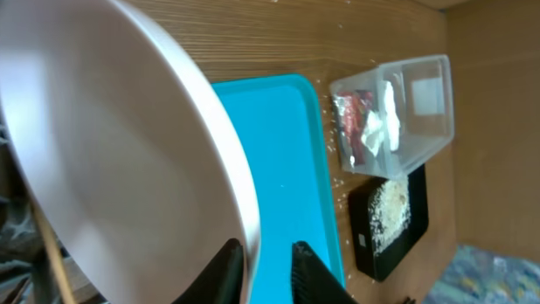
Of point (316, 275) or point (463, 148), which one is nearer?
point (316, 275)

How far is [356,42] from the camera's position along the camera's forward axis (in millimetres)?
549

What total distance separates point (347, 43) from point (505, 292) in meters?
1.014

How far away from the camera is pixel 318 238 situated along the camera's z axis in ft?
1.554

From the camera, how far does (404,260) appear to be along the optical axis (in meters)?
0.700

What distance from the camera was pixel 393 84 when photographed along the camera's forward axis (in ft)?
2.134

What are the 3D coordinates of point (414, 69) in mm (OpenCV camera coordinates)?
(334, -191, 654)

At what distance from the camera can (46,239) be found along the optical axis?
216 mm

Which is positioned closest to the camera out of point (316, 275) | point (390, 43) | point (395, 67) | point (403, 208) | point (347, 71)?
point (316, 275)

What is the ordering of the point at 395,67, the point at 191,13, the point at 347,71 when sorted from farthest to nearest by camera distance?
the point at 347,71 → the point at 395,67 → the point at 191,13

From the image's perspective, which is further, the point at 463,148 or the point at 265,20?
the point at 463,148

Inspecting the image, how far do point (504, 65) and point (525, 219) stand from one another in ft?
1.534

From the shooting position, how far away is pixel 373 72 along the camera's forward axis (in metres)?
0.417

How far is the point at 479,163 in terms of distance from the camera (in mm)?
904

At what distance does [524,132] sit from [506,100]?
10.2 centimetres

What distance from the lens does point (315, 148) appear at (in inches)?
17.98

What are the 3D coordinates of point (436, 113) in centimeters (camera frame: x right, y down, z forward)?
(38.0, -8.9, 64.6)

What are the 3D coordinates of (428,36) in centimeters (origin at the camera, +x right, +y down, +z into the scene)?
(44.4, -32.4, 79.0)

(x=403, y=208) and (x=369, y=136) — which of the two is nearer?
(x=369, y=136)

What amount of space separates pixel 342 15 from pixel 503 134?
684 millimetres

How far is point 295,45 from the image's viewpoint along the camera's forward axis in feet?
1.435

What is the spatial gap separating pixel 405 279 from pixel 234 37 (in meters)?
0.698

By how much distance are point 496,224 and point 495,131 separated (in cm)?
30.7
